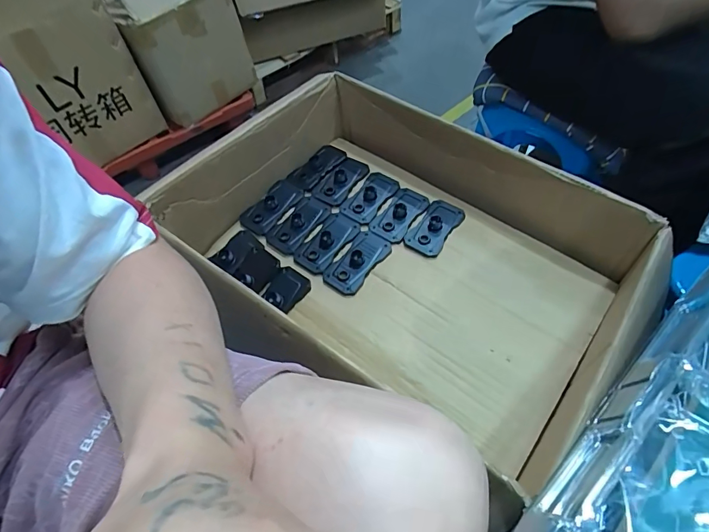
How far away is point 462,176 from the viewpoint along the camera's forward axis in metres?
0.70

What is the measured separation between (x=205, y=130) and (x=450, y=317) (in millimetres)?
1167

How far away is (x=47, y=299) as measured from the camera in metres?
0.28

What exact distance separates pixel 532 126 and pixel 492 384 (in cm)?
61.6

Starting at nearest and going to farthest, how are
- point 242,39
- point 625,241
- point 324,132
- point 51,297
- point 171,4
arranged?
point 51,297 → point 625,241 → point 324,132 → point 171,4 → point 242,39

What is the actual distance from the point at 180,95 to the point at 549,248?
1.20 meters

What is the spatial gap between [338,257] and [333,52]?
137.8 centimetres

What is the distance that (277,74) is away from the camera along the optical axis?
1.68 meters

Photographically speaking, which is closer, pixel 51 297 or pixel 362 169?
pixel 51 297

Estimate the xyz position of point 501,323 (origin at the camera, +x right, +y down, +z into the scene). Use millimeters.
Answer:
(208, 82, 574)

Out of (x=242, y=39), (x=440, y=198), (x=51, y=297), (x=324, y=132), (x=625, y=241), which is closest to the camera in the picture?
(x=51, y=297)

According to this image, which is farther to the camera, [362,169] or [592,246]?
[362,169]

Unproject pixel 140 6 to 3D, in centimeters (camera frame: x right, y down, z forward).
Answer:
(-56.0, -68.4, 115.7)

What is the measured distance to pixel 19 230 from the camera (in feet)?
0.83

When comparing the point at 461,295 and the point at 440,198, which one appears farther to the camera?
the point at 440,198

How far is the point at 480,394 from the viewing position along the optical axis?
0.53 metres

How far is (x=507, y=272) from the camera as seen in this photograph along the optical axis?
0.62 m

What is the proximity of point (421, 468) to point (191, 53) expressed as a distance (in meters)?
1.41

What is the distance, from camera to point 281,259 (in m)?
0.67

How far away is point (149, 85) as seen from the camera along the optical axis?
128.1 centimetres

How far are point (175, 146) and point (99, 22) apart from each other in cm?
37.6

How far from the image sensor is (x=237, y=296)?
1.600ft

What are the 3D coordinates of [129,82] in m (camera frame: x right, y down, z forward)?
(-0.629, -0.518, 1.241)
